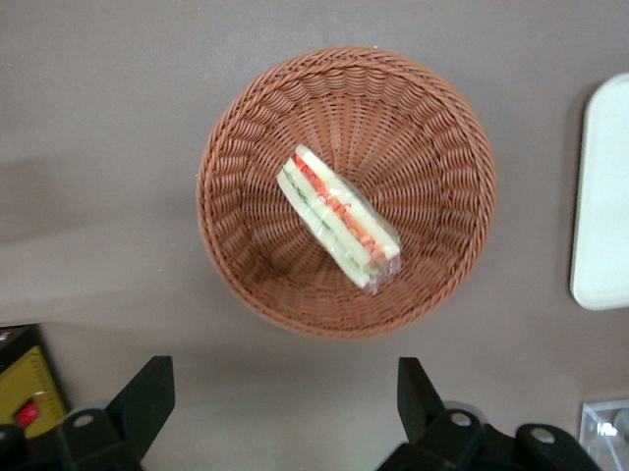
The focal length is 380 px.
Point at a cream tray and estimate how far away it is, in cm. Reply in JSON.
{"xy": [602, 196], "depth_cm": 42.7}
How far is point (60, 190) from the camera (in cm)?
42.0
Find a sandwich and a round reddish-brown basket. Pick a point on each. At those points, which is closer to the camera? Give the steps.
Sandwich: pixel (339, 217), depth ≈ 33.6 cm
Round reddish-brown basket: pixel (247, 196), depth ≈ 41.0 cm
Compare the depths: 33.6 < 41.0
Closer: sandwich
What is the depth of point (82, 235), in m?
0.436
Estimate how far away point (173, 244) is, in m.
0.442
